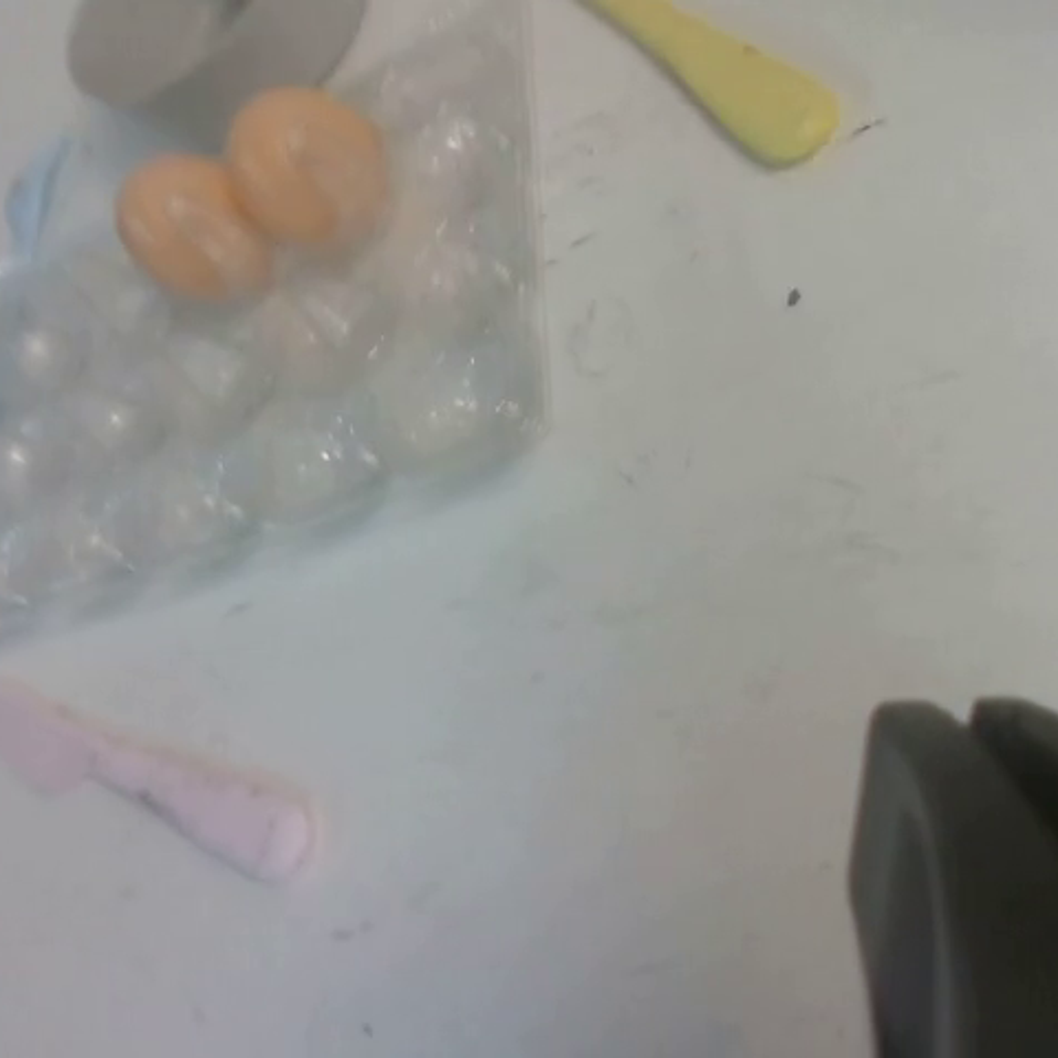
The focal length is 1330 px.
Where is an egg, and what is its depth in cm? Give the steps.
Position in the image: (184, 230)
Opposite edges: (150, 161), (225, 299)
Size in pixels = √((225 − 150)² + (299 − 161)²) = 157 px
Physical size ≈ 4.8 cm
Depth = focal length × physical size / size in pixels = 1330 × 4.8 / 157 = 40.7 cm
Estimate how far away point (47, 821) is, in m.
0.41
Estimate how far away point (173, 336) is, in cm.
45.6
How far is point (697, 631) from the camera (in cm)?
30.4
